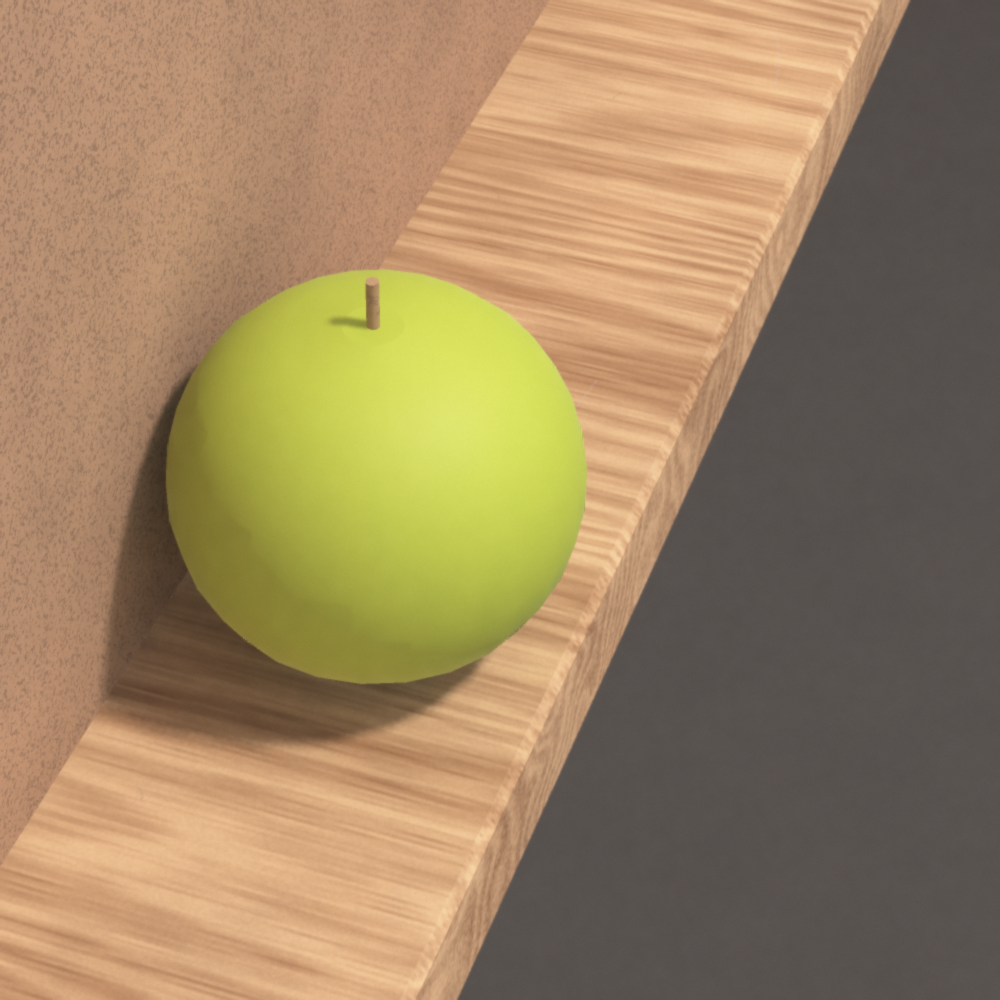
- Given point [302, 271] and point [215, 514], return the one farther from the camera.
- Point [302, 271].
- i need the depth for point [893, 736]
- 1504 mm.
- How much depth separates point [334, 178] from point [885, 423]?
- 1085 mm.
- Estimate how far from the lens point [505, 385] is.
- 517 mm.
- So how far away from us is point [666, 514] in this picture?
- 620 mm.
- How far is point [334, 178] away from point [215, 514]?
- 116 mm.
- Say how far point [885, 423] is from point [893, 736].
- 254 mm.
